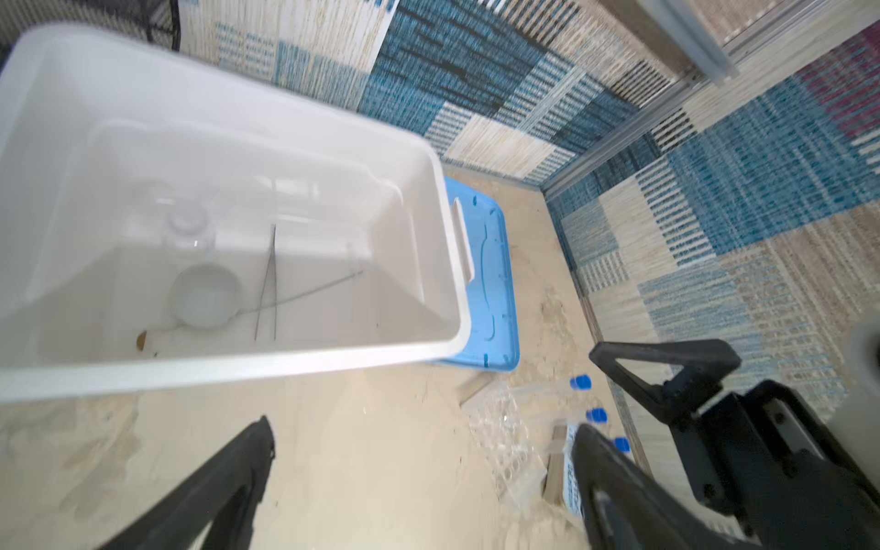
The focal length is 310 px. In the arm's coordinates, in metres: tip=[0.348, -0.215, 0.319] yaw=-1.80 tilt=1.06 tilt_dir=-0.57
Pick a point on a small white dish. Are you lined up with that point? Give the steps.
Small white dish: at (204, 294)
Spot straight below the gripper: (273, 446)
Gap right in the image ~ -0.096 m
Gap up in the image ~ 0.132 m
Image right, in the arm's axes = (cos(yaw), sin(yaw)) = (cos(-1.80), sin(-1.80)) = (-0.227, -0.974)
Image up, in the arm's axes = (-sin(yaw), cos(yaw)) = (0.974, -0.227)
Move = gap right * image right + gap up * image up = -0.096 * (-0.227, -0.974) + 0.132 * (0.974, -0.227) = (0.150, 0.064) m
Goal = tip + move = (0.348, -0.215) + (0.150, 0.064) = (0.498, -0.151) m
Length of the move = sqrt(0.150**2 + 0.064**2) = 0.163 m
Lined up (within 0.02 m)? 0.163 >= 0.02, so no
